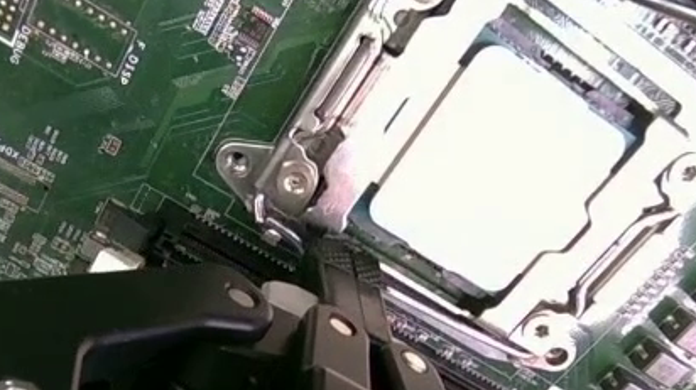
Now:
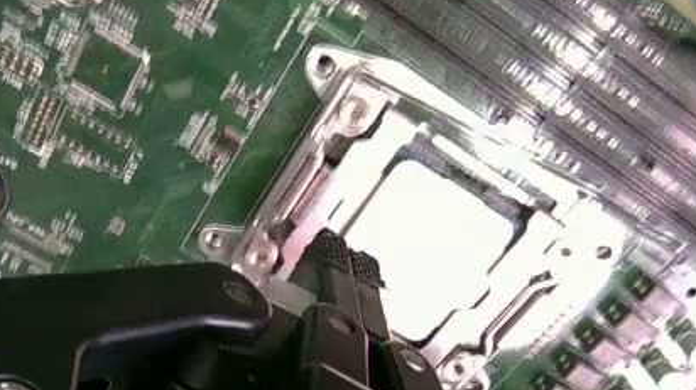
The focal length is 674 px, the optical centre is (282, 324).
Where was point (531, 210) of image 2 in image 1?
[649, 116]
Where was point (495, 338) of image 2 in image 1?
[590, 291]
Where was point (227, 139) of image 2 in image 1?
[255, 21]
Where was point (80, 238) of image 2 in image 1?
[64, 161]
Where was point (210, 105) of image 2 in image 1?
out of view
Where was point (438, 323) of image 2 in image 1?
[521, 269]
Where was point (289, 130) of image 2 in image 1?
[337, 9]
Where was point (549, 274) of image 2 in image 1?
[666, 204]
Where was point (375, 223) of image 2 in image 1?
[446, 133]
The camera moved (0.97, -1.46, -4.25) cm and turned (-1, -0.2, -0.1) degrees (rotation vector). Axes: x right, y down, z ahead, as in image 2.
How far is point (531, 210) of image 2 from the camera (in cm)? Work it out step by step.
Same point in image 1: (649, 116)
Lens distortion: small
With the camera's turn undone = (649, 116) rotated by (1, 0.2, 0.1) degrees = (654, 103)
Shift in x = 654 - 531 = 123 px
Pixels from centre = 654 - 282 = 372 px
Depth = (focal length · move right - pixels from centre · move ahead) / shift = (674 · 0.97 - 372 · (-4.25)) / 123 = (653.78 - (-1581)) / 123 = 2234.78 / 123 = 18.2 cm
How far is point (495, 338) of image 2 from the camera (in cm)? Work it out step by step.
Same point in image 1: (590, 291)
Lens distortion: small
With the camera's turn undone = (590, 291) rotated by (1, 0.2, 0.1) degrees = (593, 280)
Shift in x = 593 - 495 = 98 px
Pixels from centre = 593 - 282 = 311 px
Depth = (focal length · move right - pixels from centre · move ahead) / shift = (674 · 0.97 - 311 · (-4.25)) / 98 = (653.78 - (-1321.75)) / 98 = 1975.53 / 98 = 20.2 cm
